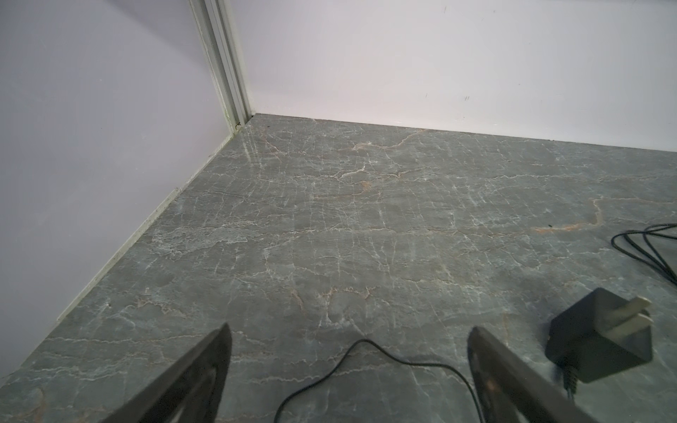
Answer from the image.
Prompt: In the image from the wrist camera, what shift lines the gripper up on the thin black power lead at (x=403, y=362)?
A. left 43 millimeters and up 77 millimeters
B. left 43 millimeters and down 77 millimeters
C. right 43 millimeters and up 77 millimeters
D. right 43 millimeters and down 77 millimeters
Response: D.

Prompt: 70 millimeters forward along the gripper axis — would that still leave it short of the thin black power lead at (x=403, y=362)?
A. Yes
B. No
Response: B.

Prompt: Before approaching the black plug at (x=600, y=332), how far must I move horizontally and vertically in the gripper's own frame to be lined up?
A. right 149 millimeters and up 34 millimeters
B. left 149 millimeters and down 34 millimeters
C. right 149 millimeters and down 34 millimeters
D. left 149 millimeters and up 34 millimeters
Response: C.

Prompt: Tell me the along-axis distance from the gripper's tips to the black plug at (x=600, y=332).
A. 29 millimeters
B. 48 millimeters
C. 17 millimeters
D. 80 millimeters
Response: A.

